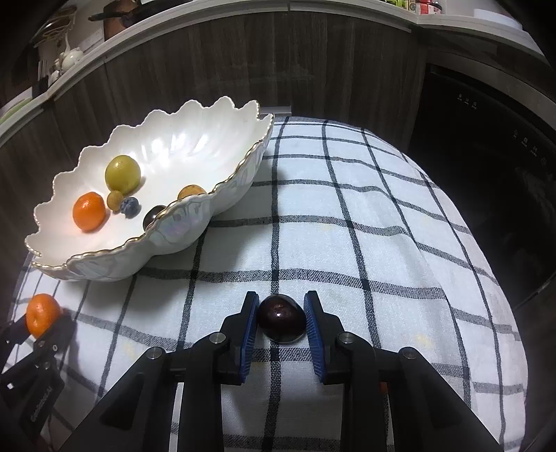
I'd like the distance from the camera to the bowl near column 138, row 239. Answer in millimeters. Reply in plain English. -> The depth of the bowl near column 138, row 239 is 91 millimeters.
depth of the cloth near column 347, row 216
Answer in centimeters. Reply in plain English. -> The z-distance from the camera to the cloth near column 347, row 216 is 17.1 centimeters.
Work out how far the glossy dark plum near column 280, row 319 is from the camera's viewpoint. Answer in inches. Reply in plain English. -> From where the picture was taken, the glossy dark plum near column 280, row 319 is about 3.9 inches away.
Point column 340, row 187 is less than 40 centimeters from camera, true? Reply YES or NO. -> YES.
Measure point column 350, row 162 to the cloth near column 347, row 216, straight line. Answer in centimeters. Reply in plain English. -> The distance of point column 350, row 162 from the cloth near column 347, row 216 is about 9.0 centimeters.
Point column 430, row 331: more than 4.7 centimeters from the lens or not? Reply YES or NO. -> YES.
